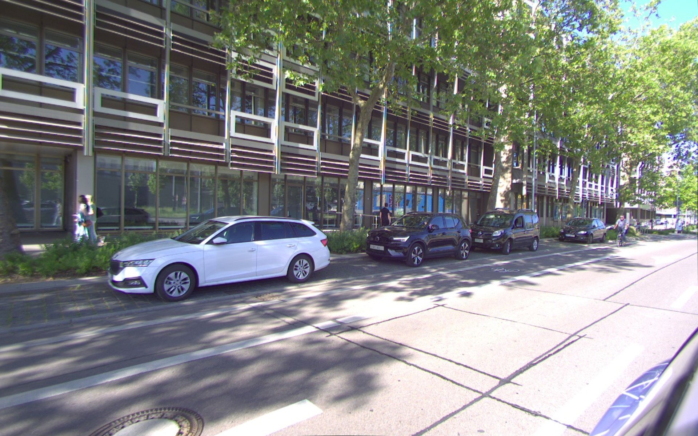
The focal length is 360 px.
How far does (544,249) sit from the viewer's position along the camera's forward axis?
16.7 m

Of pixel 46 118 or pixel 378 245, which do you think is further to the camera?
pixel 46 118

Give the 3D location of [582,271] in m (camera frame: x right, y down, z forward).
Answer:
(6.73, 1.56, 10.22)

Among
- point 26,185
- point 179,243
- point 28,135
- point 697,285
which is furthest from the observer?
point 26,185

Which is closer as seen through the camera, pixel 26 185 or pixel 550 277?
pixel 550 277

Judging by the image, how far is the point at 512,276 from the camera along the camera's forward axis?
920 centimetres

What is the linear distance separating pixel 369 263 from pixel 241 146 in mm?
9508

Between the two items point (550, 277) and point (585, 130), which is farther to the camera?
point (585, 130)

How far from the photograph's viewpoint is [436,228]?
11.5m

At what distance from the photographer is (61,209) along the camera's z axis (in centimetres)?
1540

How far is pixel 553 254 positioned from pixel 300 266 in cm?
1185

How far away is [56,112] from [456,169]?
24061mm

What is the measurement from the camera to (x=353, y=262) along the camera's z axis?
36.3 ft

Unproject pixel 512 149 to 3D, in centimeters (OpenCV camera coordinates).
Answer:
(1452, -530, 3107)

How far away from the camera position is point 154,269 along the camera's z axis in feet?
20.4

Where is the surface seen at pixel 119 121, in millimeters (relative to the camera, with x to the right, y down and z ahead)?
(-8151, -3223, 13085)

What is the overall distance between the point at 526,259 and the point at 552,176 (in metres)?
28.7

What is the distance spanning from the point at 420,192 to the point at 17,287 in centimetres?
2829

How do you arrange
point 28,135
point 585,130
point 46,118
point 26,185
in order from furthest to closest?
point 585,130, point 26,185, point 46,118, point 28,135

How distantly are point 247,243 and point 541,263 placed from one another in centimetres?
962

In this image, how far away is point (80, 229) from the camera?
11.0 metres

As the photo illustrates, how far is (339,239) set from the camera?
12669mm

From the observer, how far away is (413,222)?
13.1 meters
